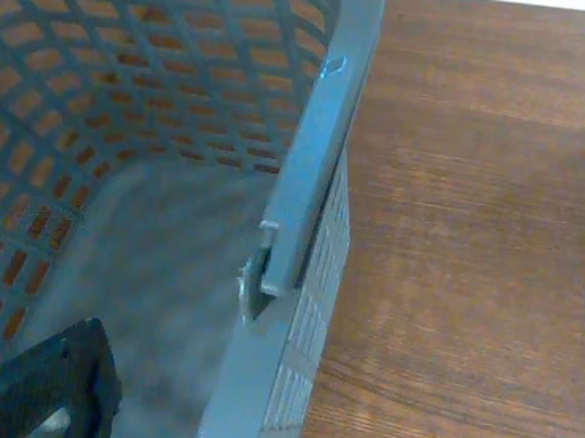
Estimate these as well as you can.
Query: right of the claw: the grey basket at pixel x=118, y=32?
Result: no
Query: Would a 600 mm advance of the TCP along its approach vector fall short of the grey basket at pixel x=118, y=32?
Result: no
